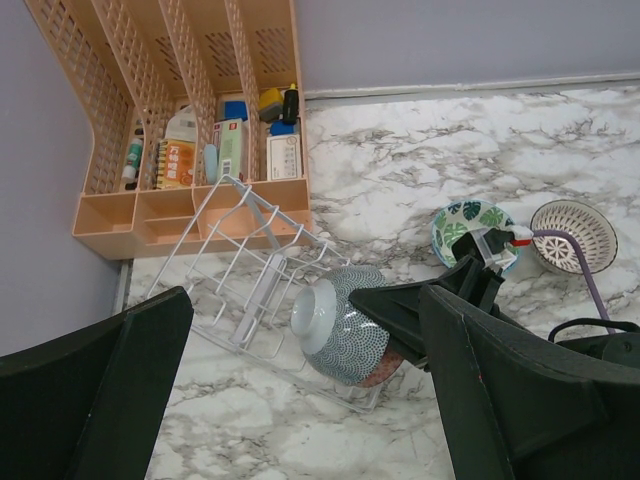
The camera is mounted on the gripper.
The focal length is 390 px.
Q1. What's the camera's distance to the spot at pixel 191,75? Round it.
A1. approximately 0.58 meters

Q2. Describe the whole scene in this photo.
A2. A black robotic gripper holds a patterned bowl at a white wire rack on a marble-patterned surface. Two more bowls sit to the right, one with a green leafy pattern and one pale with a dark pattern. At the upper left is a tan organizer holding bottles, boxes and other small items.

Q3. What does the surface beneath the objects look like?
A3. It is a white surface with grey, marble-like veining.

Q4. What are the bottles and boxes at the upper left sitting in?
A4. A tan organizer with compartments

Q5. how far is it the dish rack @ 265,290 to the spot at pixel 575,31
Round it.
A5. approximately 0.66 meters

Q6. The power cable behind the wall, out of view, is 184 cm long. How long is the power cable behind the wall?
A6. 184 cm

